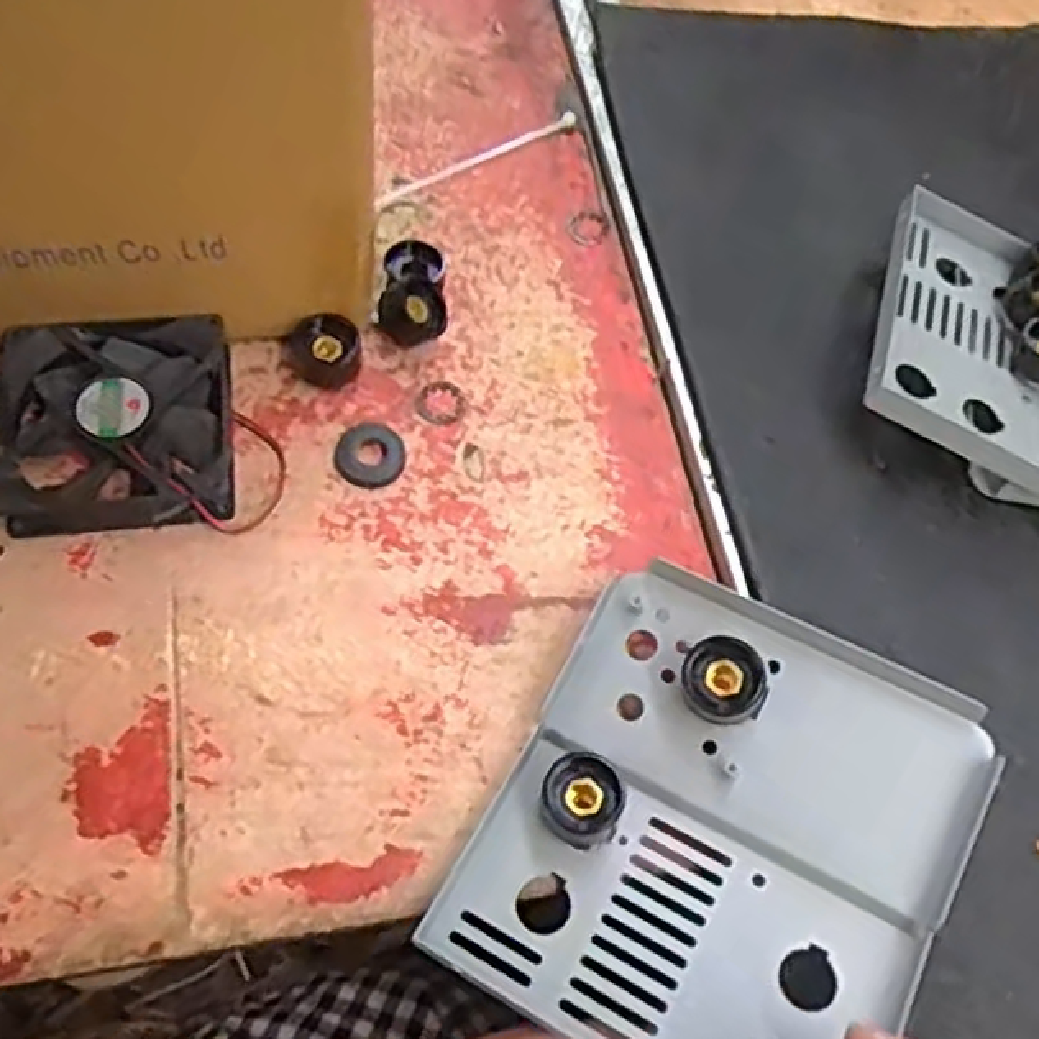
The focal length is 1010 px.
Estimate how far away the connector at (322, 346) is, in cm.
46.4
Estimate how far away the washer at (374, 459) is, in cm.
45.3
